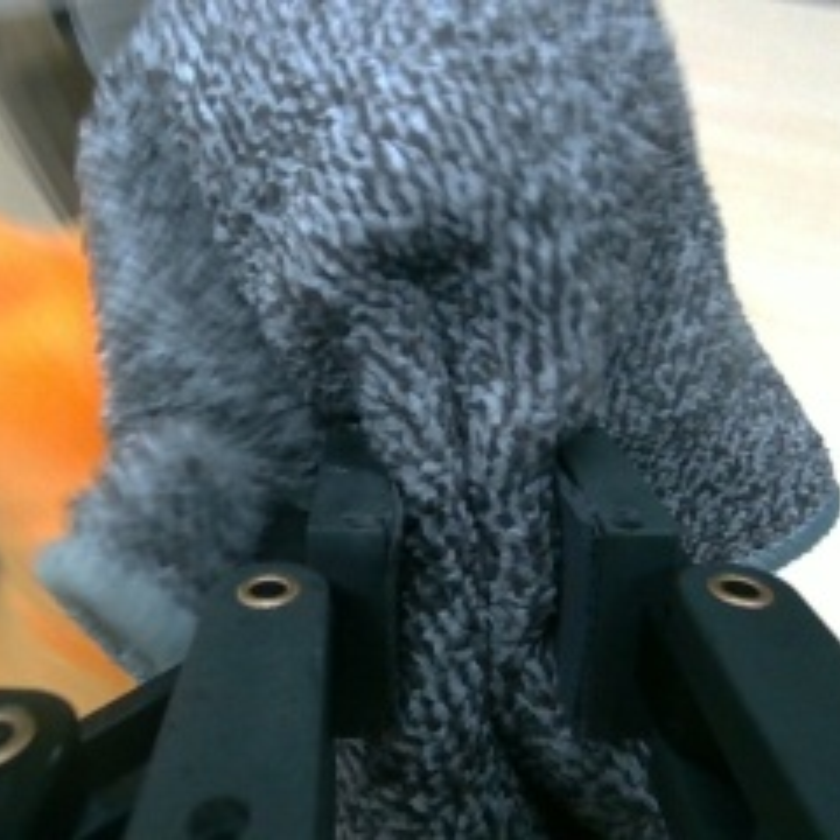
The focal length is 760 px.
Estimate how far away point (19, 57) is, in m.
0.206
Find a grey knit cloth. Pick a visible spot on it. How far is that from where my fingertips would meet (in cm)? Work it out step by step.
Where the fingertips would meet: at (453, 478), depth ≈ 11.2 cm
Grey knit cloth: at (404, 225), depth ≈ 7.6 cm
Forward = object depth - fingertip depth = 7.6 - 11.2 = -3.6 cm
Right of the fingertips ≈ -0.8 cm
Down from the fingertips ≈ -2.8 cm
Distance = sqrt(forward^2 + right^2 + down^2) = sqrt((-3.6)^2 + (-0.8)^2 + (-2.8)^2) = 4.6 cm
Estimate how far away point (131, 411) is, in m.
0.090
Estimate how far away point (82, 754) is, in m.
0.062
